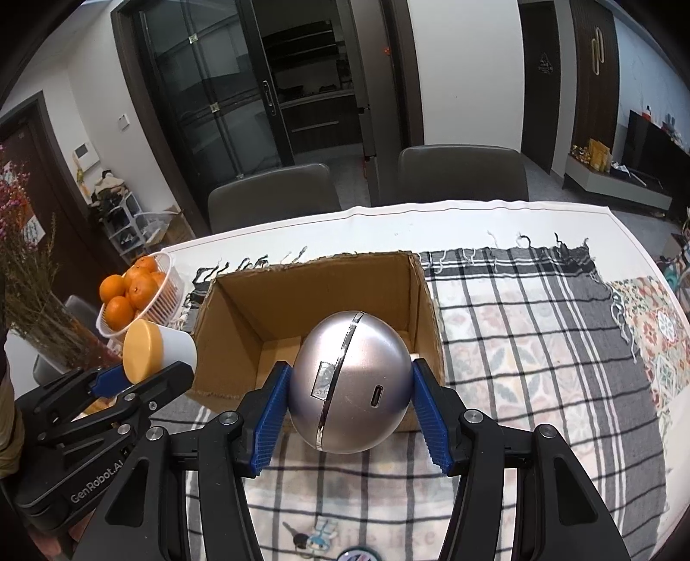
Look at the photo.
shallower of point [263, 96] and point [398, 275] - Point [398, 275].
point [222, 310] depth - 294 mm.
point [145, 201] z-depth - 1363 mm.
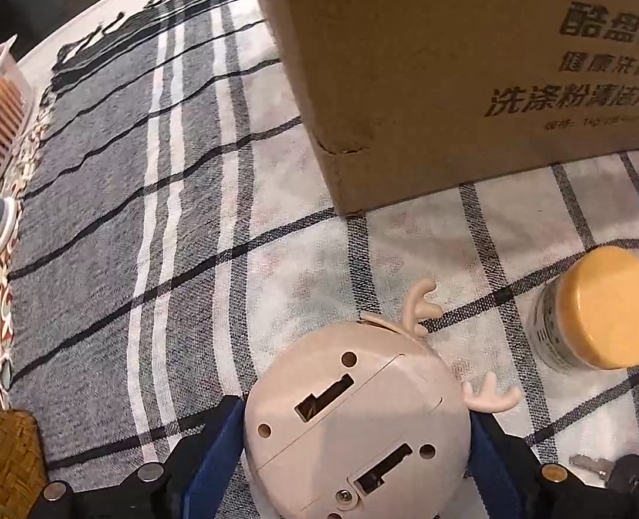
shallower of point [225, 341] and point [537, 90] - Point [537, 90].
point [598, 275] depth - 86 mm.
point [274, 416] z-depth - 95 mm.
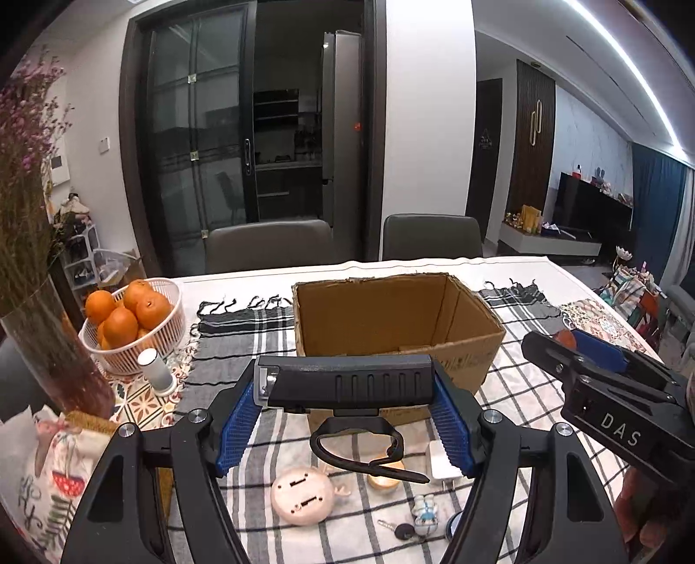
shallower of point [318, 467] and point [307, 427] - Point [318, 467].
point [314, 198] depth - 3260 mm.
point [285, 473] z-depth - 242 mm.
